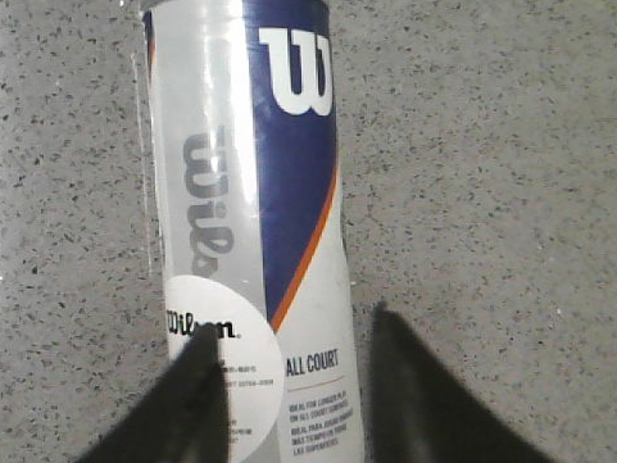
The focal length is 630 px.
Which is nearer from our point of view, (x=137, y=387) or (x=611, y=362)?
(x=137, y=387)

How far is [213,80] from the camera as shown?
214mm

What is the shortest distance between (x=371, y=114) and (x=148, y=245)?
124 mm

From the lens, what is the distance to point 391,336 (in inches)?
4.22

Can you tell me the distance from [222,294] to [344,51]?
0.484ft

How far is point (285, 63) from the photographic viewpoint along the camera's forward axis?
8.59 inches

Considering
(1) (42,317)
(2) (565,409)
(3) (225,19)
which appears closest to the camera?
(3) (225,19)

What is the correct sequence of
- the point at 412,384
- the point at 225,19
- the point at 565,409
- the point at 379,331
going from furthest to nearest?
the point at 565,409, the point at 225,19, the point at 379,331, the point at 412,384

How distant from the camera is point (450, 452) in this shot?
0.076m

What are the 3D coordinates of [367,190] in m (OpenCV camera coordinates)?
(0.029, -0.020, 0.310)

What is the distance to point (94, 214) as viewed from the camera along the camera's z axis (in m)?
0.267

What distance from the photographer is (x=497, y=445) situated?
7.5 centimetres

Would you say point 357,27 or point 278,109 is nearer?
point 278,109

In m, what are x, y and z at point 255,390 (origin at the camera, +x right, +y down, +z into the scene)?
(-0.018, 0.054, 0.220)

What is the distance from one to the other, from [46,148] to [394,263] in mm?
169

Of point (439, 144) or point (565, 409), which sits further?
point (565, 409)

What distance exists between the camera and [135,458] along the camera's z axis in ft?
0.241

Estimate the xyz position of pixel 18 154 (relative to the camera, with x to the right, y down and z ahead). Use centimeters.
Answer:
(-12.0, -3.2, 25.8)

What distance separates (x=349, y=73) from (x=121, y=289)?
0.147 meters

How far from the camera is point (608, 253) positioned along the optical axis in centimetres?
35.7

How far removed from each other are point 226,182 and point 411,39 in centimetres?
15.2

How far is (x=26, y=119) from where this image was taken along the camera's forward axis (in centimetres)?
25.8

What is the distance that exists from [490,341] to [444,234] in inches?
2.40
